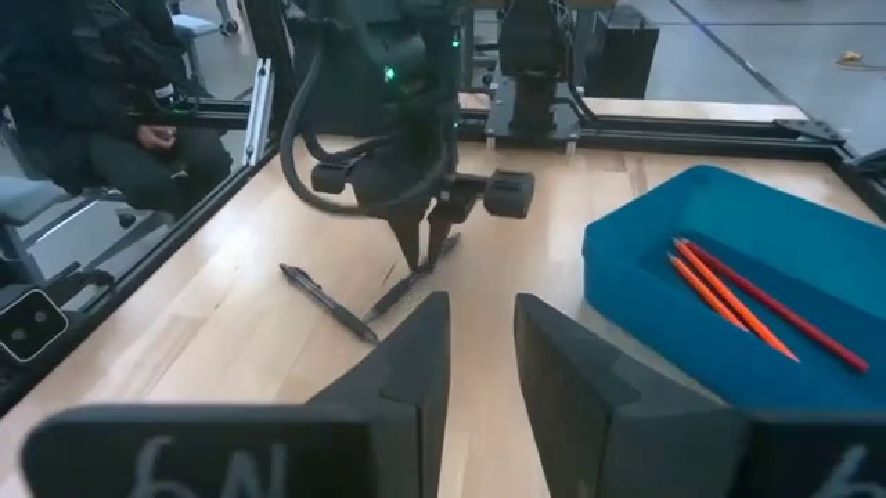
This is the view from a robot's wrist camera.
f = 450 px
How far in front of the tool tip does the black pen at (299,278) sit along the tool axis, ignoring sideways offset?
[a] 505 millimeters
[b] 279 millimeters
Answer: [b] 279 millimeters
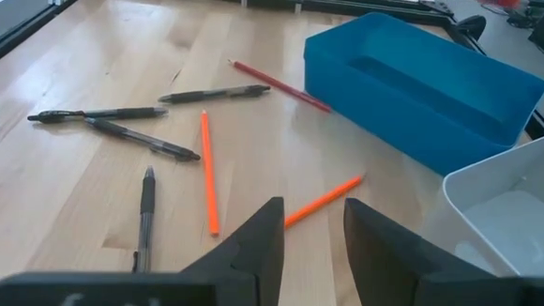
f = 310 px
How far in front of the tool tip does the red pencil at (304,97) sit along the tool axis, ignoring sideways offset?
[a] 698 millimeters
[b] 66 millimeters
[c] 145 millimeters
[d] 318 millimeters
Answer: [d] 318 millimeters
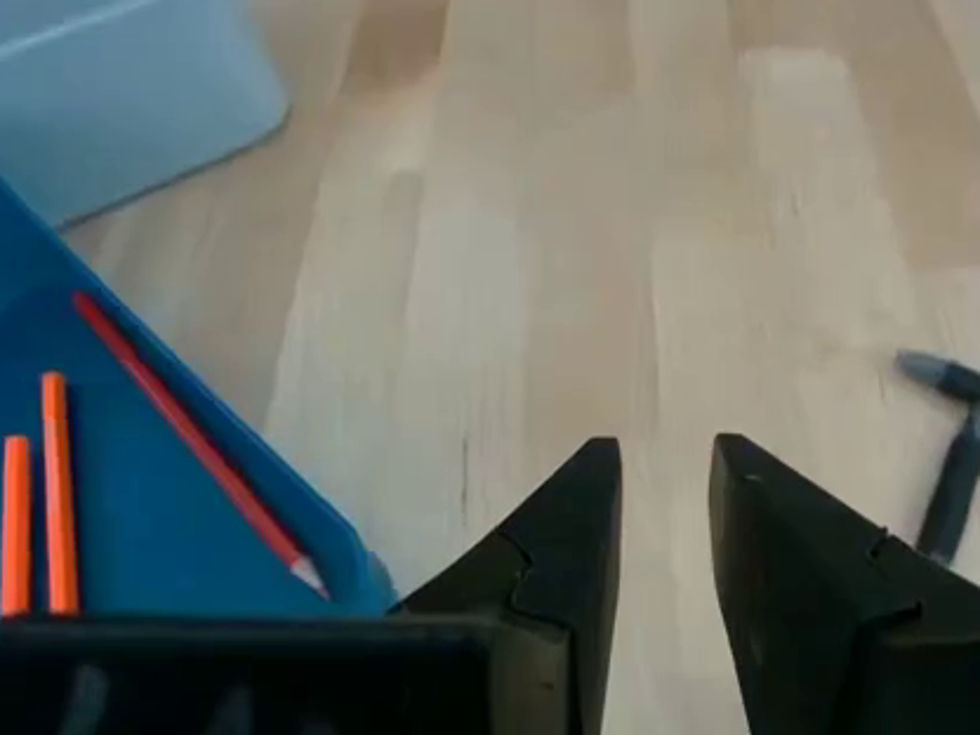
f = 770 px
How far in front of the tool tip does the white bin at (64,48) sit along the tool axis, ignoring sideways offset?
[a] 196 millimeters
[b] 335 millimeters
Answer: [a] 196 millimeters
